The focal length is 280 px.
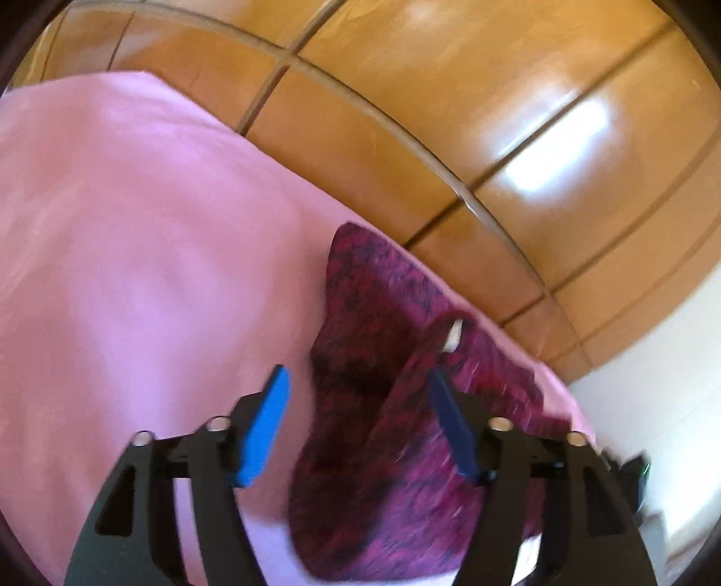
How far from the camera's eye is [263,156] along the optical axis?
0.359 metres

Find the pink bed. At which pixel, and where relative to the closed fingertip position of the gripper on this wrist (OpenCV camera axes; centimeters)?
(135,270), offset (-16.2, -5.7, 2.2)

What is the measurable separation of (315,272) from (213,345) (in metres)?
0.143

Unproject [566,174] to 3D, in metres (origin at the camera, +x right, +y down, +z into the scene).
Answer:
(0.392, -0.240, 0.376)

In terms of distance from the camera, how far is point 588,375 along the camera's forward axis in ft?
3.079

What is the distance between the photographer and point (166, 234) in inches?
7.33

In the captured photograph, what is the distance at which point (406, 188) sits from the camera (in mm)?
454

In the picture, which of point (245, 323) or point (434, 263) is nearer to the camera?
point (245, 323)

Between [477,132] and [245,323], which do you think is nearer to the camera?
[245,323]

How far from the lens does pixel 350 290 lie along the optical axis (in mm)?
237

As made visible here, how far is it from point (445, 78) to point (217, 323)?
43.3cm

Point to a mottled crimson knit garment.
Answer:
[388,433]

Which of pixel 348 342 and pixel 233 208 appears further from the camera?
pixel 233 208

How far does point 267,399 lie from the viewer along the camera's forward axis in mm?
90

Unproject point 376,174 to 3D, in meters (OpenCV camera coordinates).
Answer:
(0.029, -0.217, 0.440)

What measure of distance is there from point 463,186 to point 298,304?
37.0 cm

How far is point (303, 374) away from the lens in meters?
0.208

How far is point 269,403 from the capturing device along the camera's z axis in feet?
0.294

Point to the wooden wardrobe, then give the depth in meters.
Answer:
(451, 112), 0.344 meters

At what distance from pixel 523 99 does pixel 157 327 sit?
0.542 metres
